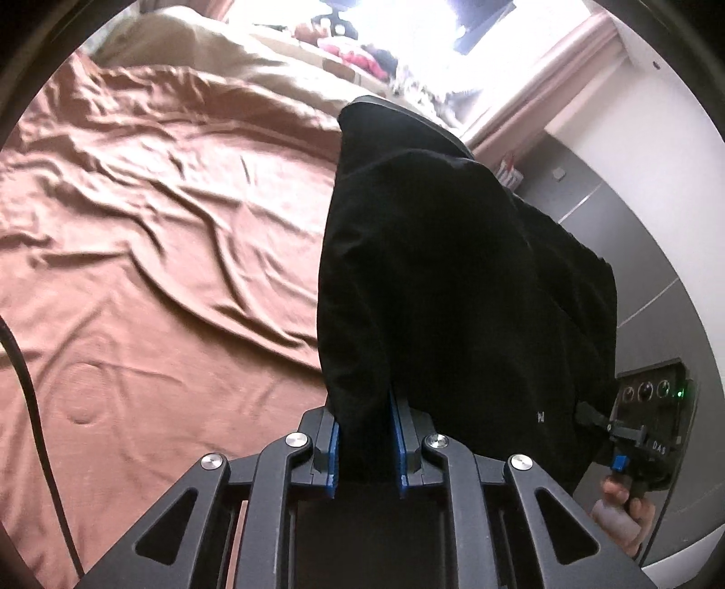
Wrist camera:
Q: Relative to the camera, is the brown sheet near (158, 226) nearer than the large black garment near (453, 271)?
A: no
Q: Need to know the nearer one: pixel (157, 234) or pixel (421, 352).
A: Looking at pixel (157, 234) and pixel (421, 352), what sits nearer the lens is pixel (421, 352).
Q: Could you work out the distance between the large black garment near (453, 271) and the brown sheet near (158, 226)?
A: The distance from the large black garment near (453, 271) to the brown sheet near (158, 226) is 33.7 cm.
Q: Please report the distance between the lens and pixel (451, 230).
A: The range from the camera to pixel (451, 230) is 12.1 cm.
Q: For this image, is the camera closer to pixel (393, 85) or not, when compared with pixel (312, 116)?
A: no
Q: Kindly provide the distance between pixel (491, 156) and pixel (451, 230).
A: As the crow flies, pixel (491, 156) to pixel (451, 230) is 172.7 cm.
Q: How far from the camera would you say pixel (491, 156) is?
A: From where the picture was taken, pixel (491, 156) is about 137.7 cm away.
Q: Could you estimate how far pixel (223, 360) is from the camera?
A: Pixel (223, 360) appears at a camera distance of 22.7 cm.
